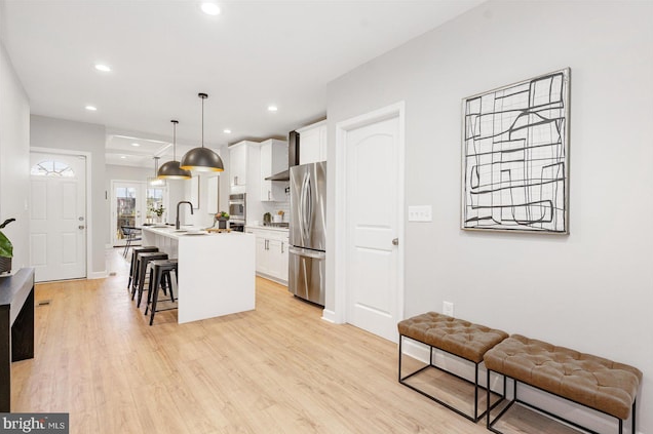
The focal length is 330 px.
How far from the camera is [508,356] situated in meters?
1.68

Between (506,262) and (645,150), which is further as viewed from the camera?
(506,262)

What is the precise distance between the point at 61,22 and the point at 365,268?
3.22 metres

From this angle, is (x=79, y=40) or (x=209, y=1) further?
(x=79, y=40)

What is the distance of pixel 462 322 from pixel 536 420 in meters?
0.63

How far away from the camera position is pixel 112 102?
4.34m

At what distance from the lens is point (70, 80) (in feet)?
12.0

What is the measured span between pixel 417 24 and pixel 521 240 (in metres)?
1.75

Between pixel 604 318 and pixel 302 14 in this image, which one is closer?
pixel 604 318

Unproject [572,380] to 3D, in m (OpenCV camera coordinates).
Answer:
(1.08, 0.72, 1.45)

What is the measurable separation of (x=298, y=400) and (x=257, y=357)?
0.71 metres

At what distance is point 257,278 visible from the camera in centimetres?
581

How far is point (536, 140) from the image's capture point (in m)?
1.92

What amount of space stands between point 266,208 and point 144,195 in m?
6.17

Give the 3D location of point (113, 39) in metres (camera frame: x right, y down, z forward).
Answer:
(-1.79, -1.49, 2.77)

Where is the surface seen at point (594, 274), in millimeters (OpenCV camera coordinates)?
(1416, 303, 1736)

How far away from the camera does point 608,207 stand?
1695 mm

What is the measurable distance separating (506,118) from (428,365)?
183cm

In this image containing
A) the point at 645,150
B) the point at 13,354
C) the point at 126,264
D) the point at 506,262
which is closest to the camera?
the point at 645,150

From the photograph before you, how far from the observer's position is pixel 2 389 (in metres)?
1.60

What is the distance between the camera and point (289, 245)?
467 cm

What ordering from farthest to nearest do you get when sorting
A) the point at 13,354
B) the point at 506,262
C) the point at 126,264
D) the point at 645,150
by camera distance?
1. the point at 126,264
2. the point at 13,354
3. the point at 506,262
4. the point at 645,150

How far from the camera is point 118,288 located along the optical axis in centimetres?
489
